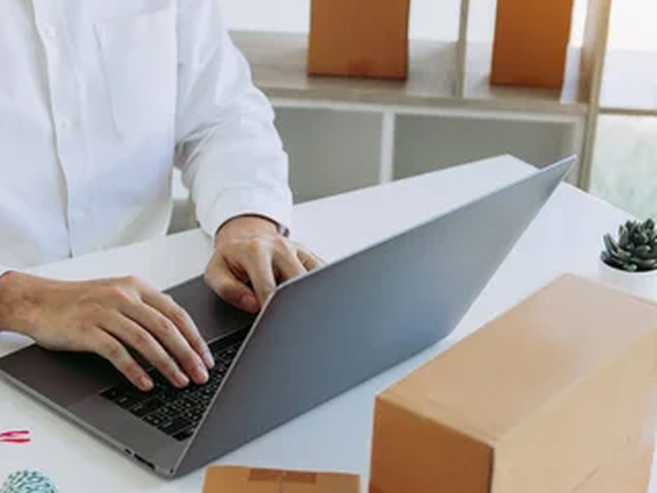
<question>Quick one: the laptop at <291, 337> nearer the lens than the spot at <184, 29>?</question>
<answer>yes</answer>
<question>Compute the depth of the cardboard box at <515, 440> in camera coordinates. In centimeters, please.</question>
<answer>100.4 centimeters</answer>
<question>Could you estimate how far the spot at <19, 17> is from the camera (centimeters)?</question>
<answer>153.5 centimeters</answer>
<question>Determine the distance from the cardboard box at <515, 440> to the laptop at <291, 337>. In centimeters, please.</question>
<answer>18.2 centimeters</answer>
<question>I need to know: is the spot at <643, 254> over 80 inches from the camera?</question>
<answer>no</answer>
